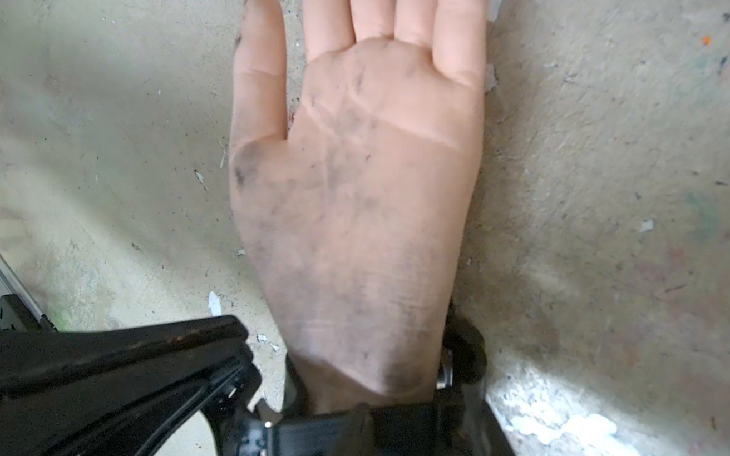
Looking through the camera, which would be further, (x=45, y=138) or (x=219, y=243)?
(x=45, y=138)

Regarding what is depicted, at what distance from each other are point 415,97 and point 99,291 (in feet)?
1.071

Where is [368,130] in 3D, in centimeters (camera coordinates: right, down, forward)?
(0.2, -2.7, 11.1)

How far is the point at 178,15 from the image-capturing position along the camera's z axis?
0.820 ft

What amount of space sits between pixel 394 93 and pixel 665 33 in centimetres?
8.5

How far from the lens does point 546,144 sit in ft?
0.404

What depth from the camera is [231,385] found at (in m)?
0.130

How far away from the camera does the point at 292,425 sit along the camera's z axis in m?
0.105

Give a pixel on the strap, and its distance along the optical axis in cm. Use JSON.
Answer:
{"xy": [399, 449], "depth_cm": 10.2}

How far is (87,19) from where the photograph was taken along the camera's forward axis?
1.058 ft

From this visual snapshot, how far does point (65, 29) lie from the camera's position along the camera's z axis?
0.347 metres

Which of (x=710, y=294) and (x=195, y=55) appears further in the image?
(x=195, y=55)

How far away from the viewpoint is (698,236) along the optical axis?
3.89 inches

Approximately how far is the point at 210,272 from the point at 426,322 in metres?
0.176

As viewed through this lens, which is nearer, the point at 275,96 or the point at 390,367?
the point at 390,367

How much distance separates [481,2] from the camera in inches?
4.03

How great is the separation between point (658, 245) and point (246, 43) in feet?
0.490

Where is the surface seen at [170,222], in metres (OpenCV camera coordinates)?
(-0.125, -0.005, 0.266)
